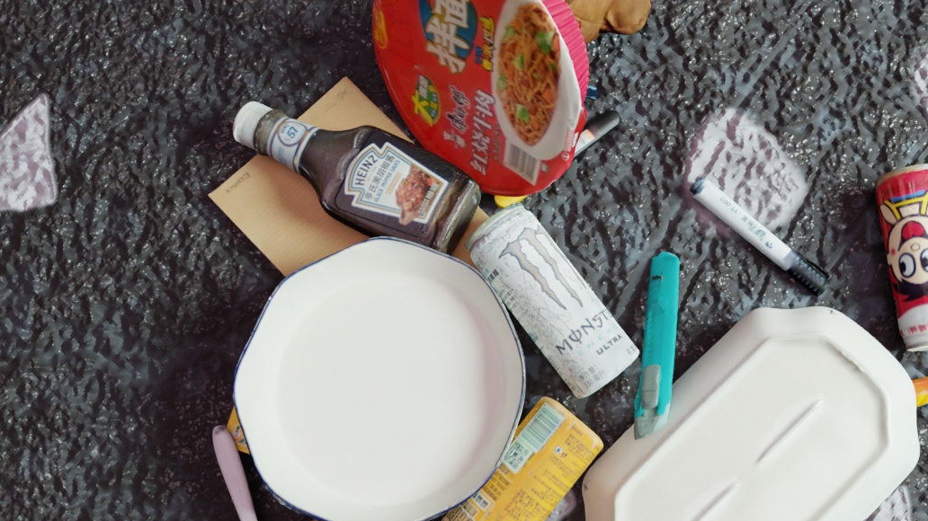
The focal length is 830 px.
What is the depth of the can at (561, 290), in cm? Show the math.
Endpoints: (488, 218), (612, 380)
Actual size ≈ 15.2 cm
Apparent size = √((612 − 488)² + (380 − 218)²) = 204 px
Distance from the camera = focal length × actual size ÷ apparent size = 830 × 15.2 ÷ 204 = 61.8 cm
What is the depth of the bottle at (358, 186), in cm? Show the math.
Endpoints: (234, 117), (470, 222)
Actual size ≈ 20.0 cm
Apparent size = √((470 − 234)² + (222 − 117)²) = 258 px
Distance from the camera = focal length × actual size ÷ apparent size = 830 × 20.0 ÷ 258 = 64.3 cm
